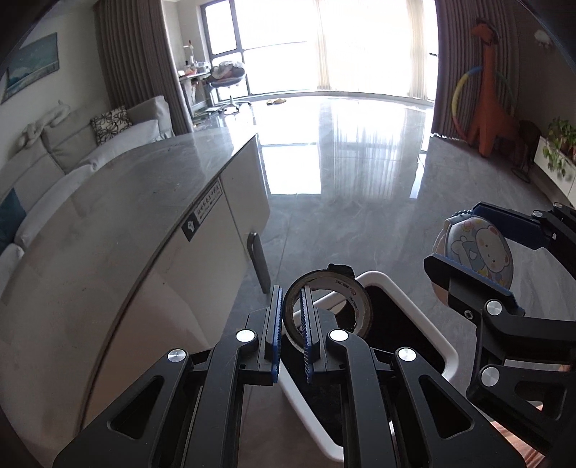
Work out how far the point at (x=102, y=229) is from the camera's viewpoint. In millimetres, please. Tell me briefly.
The estimated depth of the point at (x=102, y=229) from the camera is 270 millimetres.
What distance separates the point at (x=287, y=126) from the camera? In millimetres, please. Tell me briefly.
The distance between the lens and the point at (x=287, y=126) is 1808 millimetres.
What's the z-distance of the point at (x=201, y=365) from the camera? In millimetres, please. Tell me briefly.
The z-distance from the camera to the point at (x=201, y=365) is 66 millimetres.
I want to know how far the point at (x=201, y=365) is from the point at (x=319, y=81). In millimetres, please. Tell me briefly.
Measured in 3D, the distance from the point at (x=201, y=365) to the point at (x=319, y=81) is 3761 millimetres.
